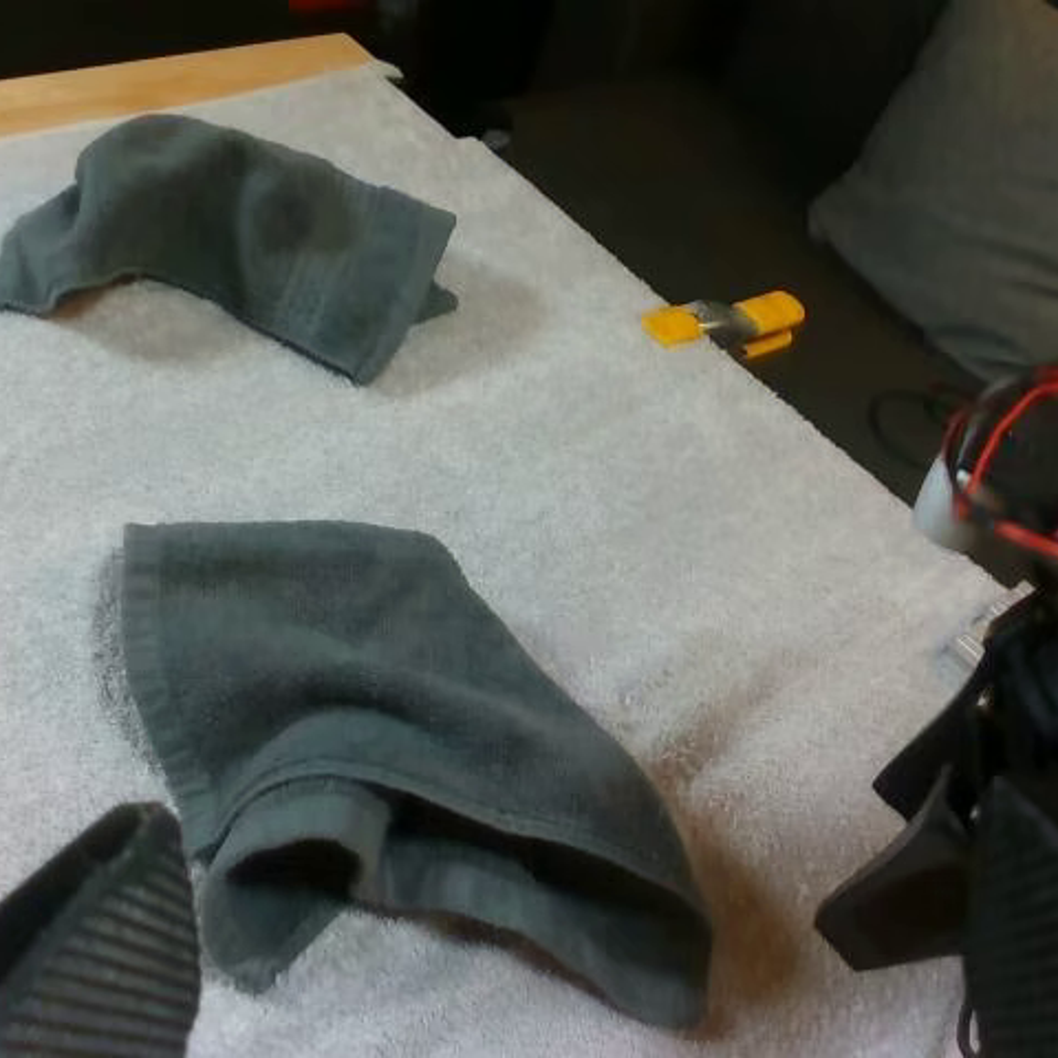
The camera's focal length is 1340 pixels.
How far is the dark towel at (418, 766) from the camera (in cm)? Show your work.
Physical span ≈ 19.0 cm
Edges: (153, 742), (652, 788)
Span in the image = √((652 − 153)² + (788 − 742)²) = 501 px
Depth = focal length × physical span ÷ span in the image = 1340 × 19.0 ÷ 501 = 50.8 cm
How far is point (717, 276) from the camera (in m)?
1.337
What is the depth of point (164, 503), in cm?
59.9
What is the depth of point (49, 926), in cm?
8.1
